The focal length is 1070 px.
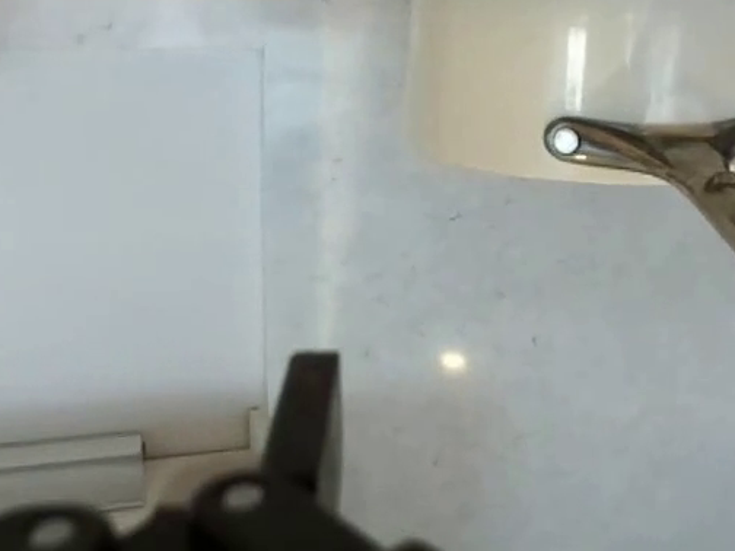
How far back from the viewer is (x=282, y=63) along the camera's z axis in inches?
37.00

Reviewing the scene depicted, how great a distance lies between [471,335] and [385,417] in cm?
11.9

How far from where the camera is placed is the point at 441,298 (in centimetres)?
104.6

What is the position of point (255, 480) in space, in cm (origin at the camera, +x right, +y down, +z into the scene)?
(-1.2, 2.2, 11.8)

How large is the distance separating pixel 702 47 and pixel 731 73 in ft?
0.062

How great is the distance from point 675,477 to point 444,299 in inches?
14.31

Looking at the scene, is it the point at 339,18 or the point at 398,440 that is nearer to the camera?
the point at 339,18

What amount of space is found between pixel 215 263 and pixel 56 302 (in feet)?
0.466

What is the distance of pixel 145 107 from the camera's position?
0.924 meters

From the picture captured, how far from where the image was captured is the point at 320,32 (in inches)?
36.99

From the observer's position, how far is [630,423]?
1145mm

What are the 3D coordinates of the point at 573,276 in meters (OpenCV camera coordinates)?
(0.210, 0.001, 1.074)

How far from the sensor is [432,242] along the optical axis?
1.026 m

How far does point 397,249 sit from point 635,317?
0.274 meters

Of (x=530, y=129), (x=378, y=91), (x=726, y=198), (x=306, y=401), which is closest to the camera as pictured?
(x=306, y=401)

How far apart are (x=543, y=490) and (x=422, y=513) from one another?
0.136 m

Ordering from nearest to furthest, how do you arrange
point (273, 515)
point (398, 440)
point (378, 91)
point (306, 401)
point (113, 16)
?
point (273, 515)
point (306, 401)
point (113, 16)
point (378, 91)
point (398, 440)

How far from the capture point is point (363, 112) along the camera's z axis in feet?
3.184

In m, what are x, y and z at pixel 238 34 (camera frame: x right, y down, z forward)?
(-0.110, -0.207, 0.923)

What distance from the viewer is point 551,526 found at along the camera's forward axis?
45.70 inches

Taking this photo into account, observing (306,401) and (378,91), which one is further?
(378,91)

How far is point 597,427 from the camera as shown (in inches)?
44.72

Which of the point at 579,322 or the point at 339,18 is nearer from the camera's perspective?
the point at 339,18
